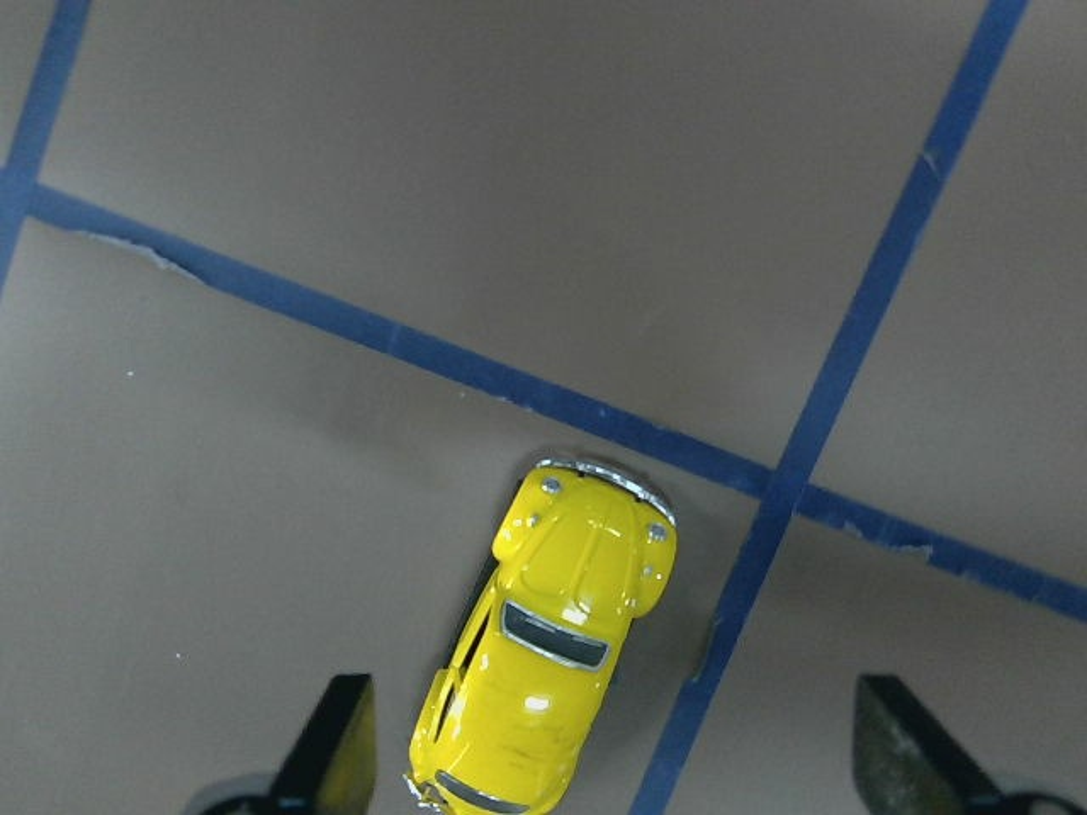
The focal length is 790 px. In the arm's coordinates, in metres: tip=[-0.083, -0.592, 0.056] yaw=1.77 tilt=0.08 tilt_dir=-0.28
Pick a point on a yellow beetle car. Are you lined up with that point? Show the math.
Yellow beetle car: at (583, 547)
Going straight down, the gripper lands at: (603, 618)
Offset right in the image: about -0.006 m
Offset up in the image: about 0.016 m
Image right, in the arm's axes = (cos(yaw), sin(yaw)) = (cos(1.77), sin(1.77)) = (-0.198, 0.980)
Image up, in the arm's axes = (-sin(yaw), cos(yaw)) = (-0.980, -0.198)
Move = offset right * image right + offset up * image up = -0.006 * (-0.198, 0.980) + 0.016 * (-0.980, -0.198) = (-0.014, -0.009) m
Target = tip + move = (-0.083, -0.592) + (-0.014, -0.009) = (-0.097, -0.601) m
Distance to move = sqrt((-0.014)^2 + (-0.009)^2) = 0.017 m
Lined up (within 0.02 m)? 0.017 < 0.02, so yes
